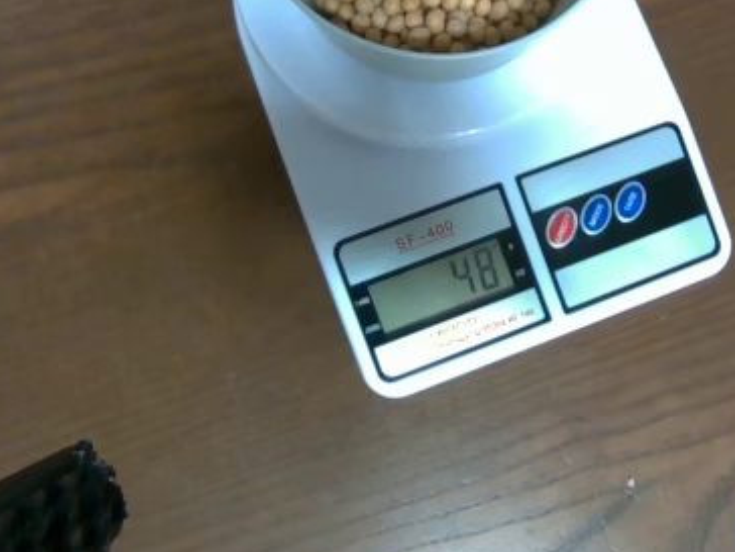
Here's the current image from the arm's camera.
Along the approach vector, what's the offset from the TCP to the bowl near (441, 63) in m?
0.13
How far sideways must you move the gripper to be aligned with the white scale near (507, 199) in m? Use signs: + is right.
0.03
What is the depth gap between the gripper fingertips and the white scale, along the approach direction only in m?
0.17
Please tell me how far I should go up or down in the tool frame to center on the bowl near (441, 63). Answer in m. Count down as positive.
-0.04
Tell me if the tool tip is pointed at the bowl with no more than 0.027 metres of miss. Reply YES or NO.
NO.
